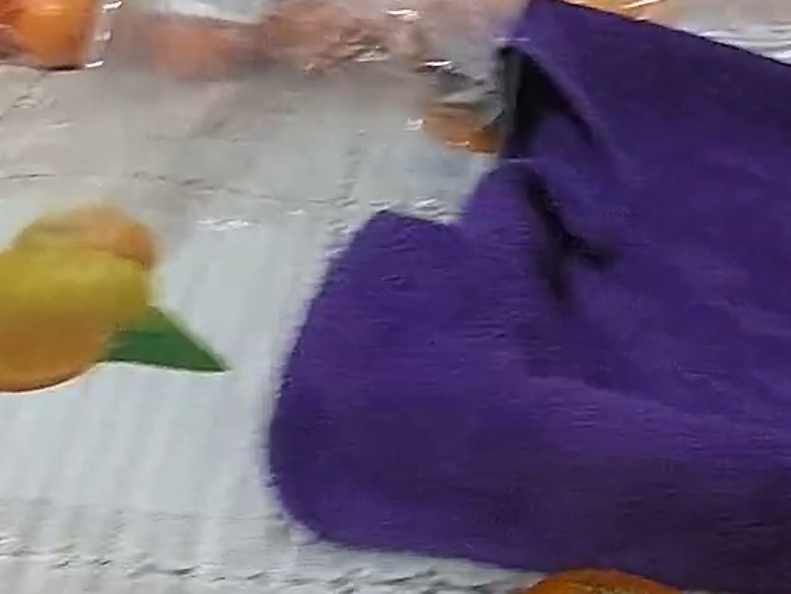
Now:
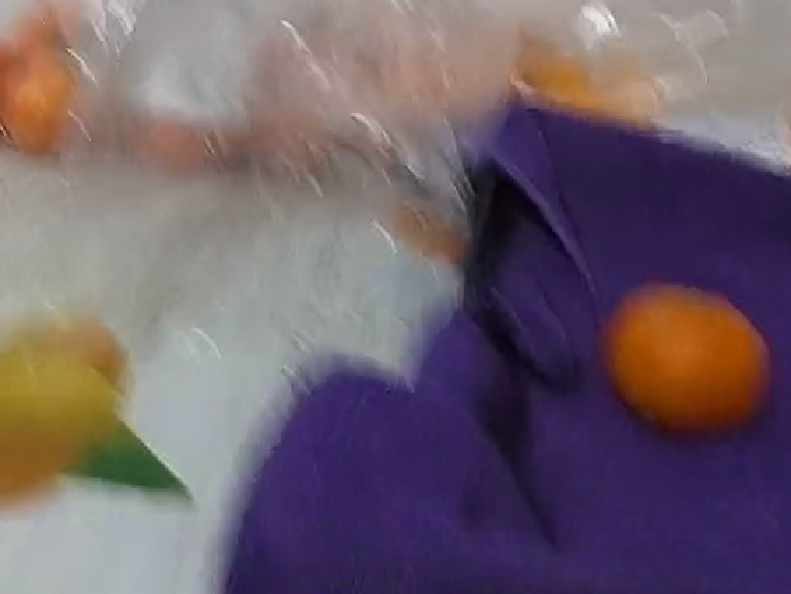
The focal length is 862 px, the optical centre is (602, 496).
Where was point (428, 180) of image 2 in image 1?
[454, 70]
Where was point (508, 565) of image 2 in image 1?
[571, 403]
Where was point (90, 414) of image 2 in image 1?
[117, 296]
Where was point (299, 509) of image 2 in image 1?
[354, 354]
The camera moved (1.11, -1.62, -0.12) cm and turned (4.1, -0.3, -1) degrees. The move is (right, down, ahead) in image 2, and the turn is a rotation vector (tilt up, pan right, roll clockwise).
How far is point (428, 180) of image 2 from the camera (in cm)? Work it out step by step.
In image 1: (454, 70)
Lens distortion: too large to triangulate
Depth ≈ 23.5 cm
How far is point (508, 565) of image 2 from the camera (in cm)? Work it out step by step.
In image 1: (571, 403)
Lens distortion: small
Without the rotation = (571, 403) rotated by (-4.1, 0.3, 1) degrees = (577, 465)
Disparity in y = 465 - 565 = -100 px
Pixels from centre = 465 - 496 = -31 px
Depth = (focal length · move down - pixels from centre · move ahead) / disparity = (862 · (-1.62) - (-31) · (-0.12)) / (-100) = (-1396.44 - 3.72) / (-100) = -1400.16 / (-100) = 14.0 cm
